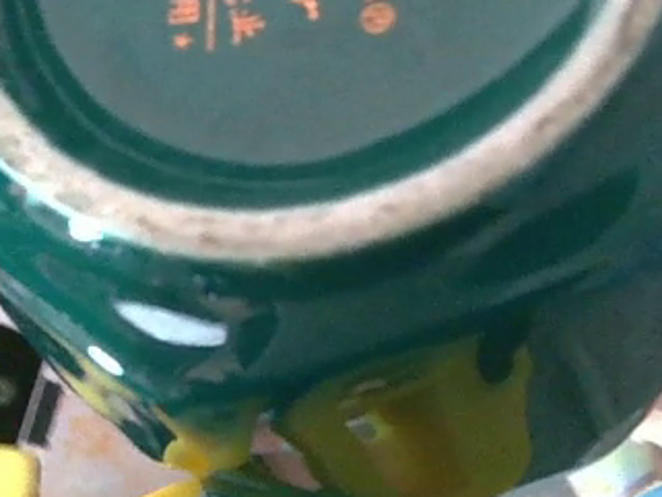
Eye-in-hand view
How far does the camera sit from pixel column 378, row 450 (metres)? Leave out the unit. 0.068
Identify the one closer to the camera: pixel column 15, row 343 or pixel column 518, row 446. pixel column 518, row 446
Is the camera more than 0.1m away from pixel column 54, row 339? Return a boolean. false
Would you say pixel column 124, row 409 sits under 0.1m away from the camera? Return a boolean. true
